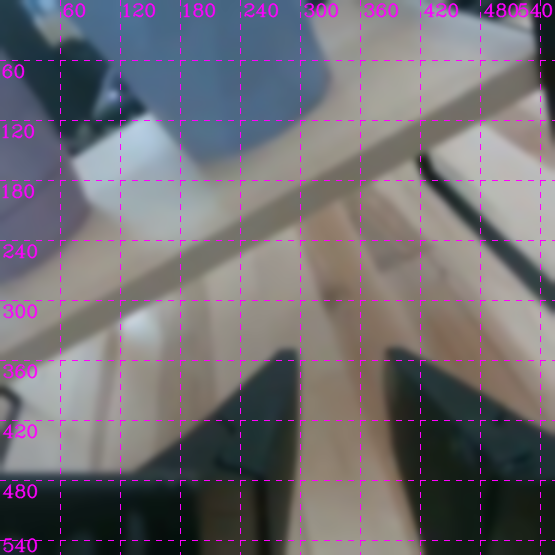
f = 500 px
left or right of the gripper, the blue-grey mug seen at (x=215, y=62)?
Left
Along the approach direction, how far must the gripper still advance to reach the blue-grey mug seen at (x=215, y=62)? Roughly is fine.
Approx. 10 centimetres
